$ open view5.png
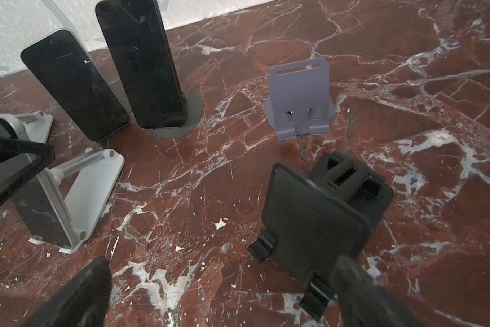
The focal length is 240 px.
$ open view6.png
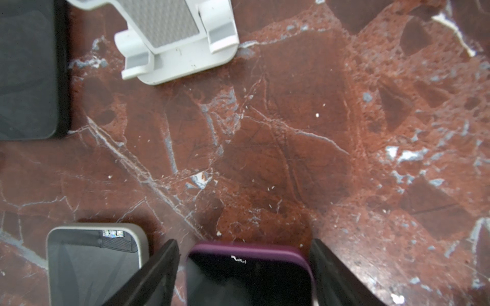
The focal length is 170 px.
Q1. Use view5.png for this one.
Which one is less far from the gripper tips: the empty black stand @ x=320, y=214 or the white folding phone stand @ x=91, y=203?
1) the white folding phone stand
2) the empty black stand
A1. 2

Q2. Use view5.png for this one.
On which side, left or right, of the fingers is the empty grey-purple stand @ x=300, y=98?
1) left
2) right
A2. 2

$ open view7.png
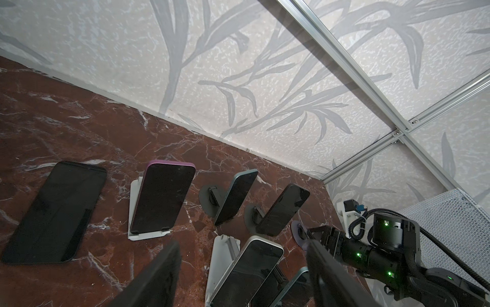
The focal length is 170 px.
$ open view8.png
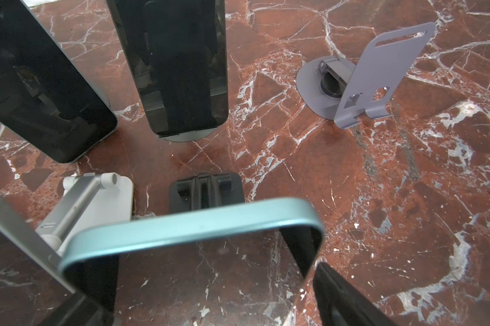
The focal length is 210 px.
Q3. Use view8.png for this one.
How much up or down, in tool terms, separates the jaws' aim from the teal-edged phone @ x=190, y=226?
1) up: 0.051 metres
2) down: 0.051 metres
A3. 1

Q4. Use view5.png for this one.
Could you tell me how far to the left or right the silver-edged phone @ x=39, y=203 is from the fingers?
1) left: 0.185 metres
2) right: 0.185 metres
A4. 1

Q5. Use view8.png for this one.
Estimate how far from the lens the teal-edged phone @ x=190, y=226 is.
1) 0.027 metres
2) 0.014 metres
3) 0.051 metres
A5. 3

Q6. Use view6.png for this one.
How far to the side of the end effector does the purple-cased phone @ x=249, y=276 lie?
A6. Right: 0.003 metres

